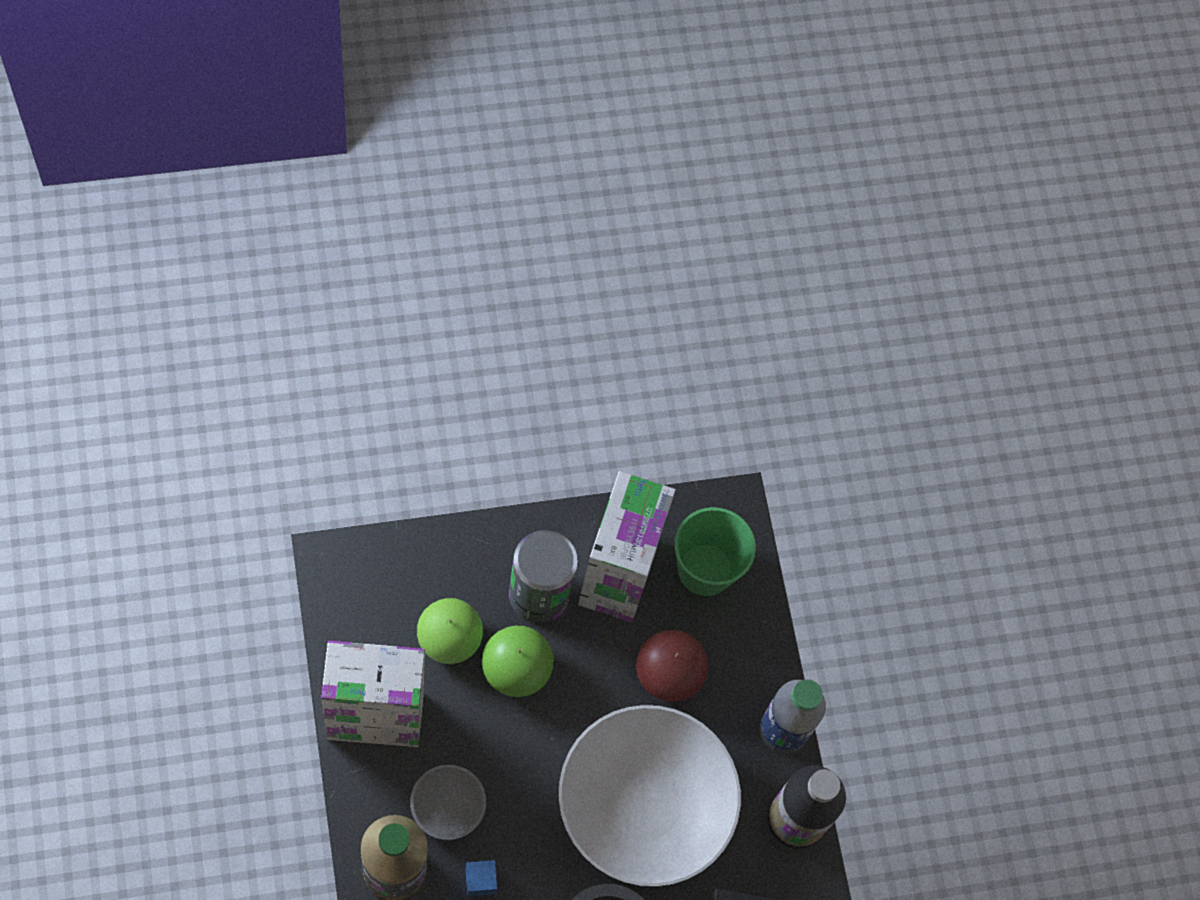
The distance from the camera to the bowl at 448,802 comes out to 222 cm.
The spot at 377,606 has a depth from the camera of 230 cm.
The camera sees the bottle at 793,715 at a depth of 217 cm.
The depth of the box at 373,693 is 209 cm.
